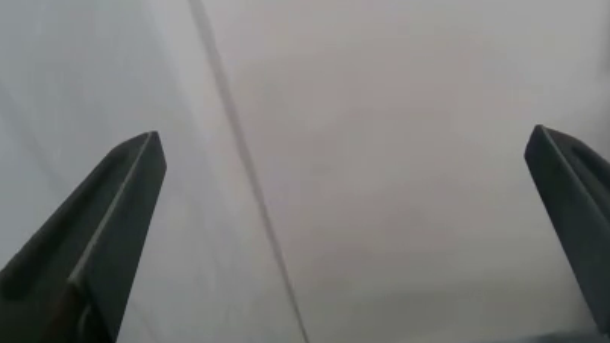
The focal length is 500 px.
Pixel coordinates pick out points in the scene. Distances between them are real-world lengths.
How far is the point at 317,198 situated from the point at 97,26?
0.856ft

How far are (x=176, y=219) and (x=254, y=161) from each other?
9.5 centimetres

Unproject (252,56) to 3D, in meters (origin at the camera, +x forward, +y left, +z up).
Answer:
(0.379, 0.041, 0.088)

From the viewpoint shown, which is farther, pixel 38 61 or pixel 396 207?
pixel 396 207

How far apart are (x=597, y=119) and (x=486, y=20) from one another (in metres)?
0.163

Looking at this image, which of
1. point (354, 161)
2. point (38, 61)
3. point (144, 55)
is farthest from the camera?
point (354, 161)

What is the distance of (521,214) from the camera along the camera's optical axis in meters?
0.523

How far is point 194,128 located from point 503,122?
272 mm

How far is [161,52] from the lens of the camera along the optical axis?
0.368 metres

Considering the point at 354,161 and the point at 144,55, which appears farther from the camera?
the point at 354,161

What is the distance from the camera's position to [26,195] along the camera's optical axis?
232 millimetres

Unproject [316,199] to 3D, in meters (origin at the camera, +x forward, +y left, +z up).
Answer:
(0.491, -0.011, -0.028)

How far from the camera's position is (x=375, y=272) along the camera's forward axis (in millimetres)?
572

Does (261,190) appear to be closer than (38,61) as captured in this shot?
No

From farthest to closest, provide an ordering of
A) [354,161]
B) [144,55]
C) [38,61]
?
[354,161]
[144,55]
[38,61]

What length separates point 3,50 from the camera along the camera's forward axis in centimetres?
22.6

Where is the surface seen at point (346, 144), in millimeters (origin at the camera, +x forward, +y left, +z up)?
(448, -37, 24)

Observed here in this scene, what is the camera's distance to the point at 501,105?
1.411 ft

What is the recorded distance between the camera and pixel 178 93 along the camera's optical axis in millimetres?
389

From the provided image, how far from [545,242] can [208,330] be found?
0.381 m

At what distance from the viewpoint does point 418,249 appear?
1.805 feet

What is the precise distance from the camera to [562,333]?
669 mm

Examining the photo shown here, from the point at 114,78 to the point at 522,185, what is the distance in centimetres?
39.4
